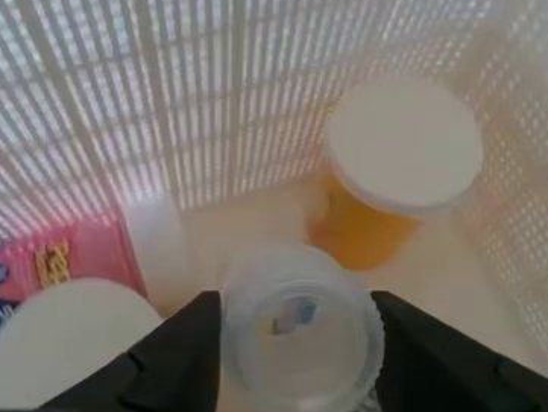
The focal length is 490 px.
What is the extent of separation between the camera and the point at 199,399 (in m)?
0.080

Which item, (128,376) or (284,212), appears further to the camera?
(284,212)

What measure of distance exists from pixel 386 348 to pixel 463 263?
0.136 metres

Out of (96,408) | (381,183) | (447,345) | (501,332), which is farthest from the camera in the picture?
(501,332)

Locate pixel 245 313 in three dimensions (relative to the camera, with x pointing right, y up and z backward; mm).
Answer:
(-6, -21, -95)

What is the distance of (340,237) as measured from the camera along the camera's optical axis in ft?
0.610

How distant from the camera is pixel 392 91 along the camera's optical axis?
167mm

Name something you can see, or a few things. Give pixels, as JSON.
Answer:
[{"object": "clear vial", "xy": [301, 332]}]

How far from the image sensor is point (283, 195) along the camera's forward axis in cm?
21.9

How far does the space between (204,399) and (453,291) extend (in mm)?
149

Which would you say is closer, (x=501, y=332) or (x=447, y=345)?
(x=447, y=345)

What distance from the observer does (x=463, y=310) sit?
0.203m

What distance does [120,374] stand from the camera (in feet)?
0.215

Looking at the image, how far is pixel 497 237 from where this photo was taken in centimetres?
21.4

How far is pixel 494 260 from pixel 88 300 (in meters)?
0.165

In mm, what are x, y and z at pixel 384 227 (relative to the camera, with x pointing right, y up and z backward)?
(37, -7, -168)

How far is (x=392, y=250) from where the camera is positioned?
0.194 meters
